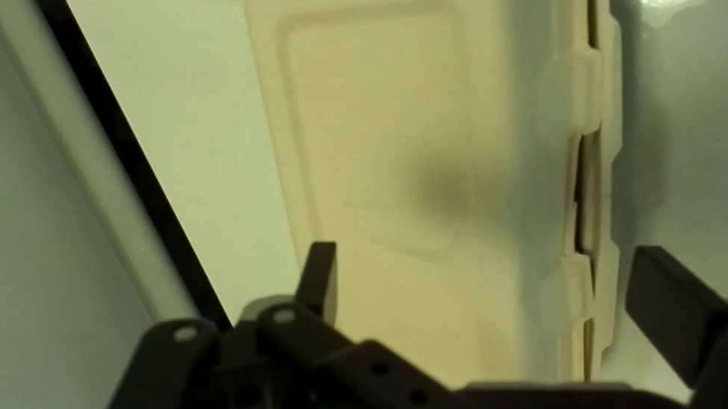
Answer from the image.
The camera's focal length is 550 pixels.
Prompt: Range to pixel (0, 161)?
Response: around 40.0 cm

Prompt: What's the depth to pixel (501, 316)?
Response: around 21.2 cm

Prompt: depth from camera for pixel (214, 99)
Response: around 34.2 cm

Prompt: How much distance lies between pixel (0, 161) and pixel (10, 125), point to point?
Response: around 2.9 cm

Prompt: Of the two, pixel (447, 229) and pixel (480, 24), which one is farther back?
Response: pixel (447, 229)

Prompt: What's the camera depth reading for pixel (293, 169)?
Response: around 22.9 cm

Prompt: Give me the range from the camera to pixel (10, 125).
Response: around 41.1 cm

